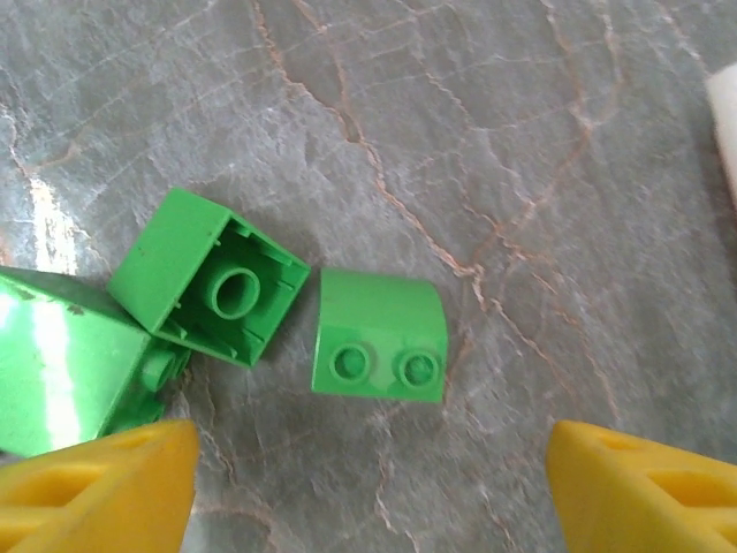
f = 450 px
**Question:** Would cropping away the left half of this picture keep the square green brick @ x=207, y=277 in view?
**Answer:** No.

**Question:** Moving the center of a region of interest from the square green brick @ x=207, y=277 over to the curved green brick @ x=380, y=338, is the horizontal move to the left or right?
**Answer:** Right.

